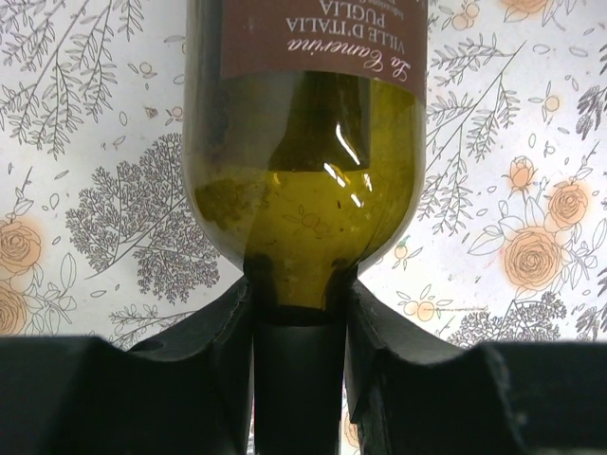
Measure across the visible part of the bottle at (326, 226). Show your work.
Physical span ~ 5.8 cm
Edges: (201, 225), (404, 228)
Apparent span = sqrt((404 - 201)**2 + (228 - 225)**2) = 203 px
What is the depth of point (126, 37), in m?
0.20
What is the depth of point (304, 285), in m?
0.10
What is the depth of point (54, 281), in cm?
20.8
